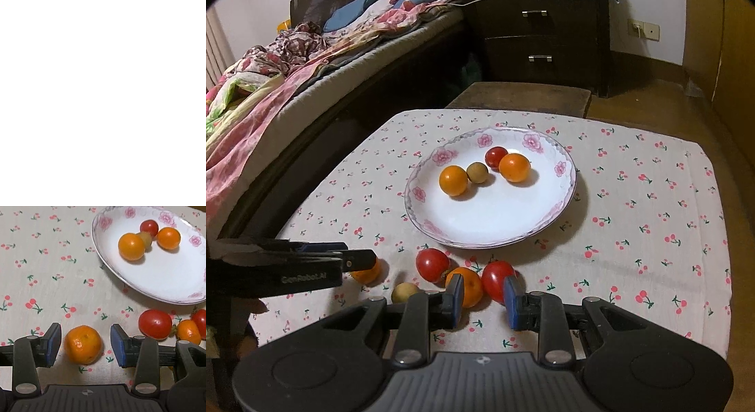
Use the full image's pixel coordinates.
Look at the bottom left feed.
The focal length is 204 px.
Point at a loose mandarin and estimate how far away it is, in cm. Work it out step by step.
Position in the image: (83, 345)
Endpoints: (67, 355), (100, 335)
Size in the image = √((100 - 67)² + (355 - 335)²) = 39 px
Real size ≈ 3.4 cm
Depth = focal length × real size / size in the image = 204 × 3.4 / 39 = 17.8 cm
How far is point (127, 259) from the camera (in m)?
0.252
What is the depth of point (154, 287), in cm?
24.1
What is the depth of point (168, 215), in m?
0.307
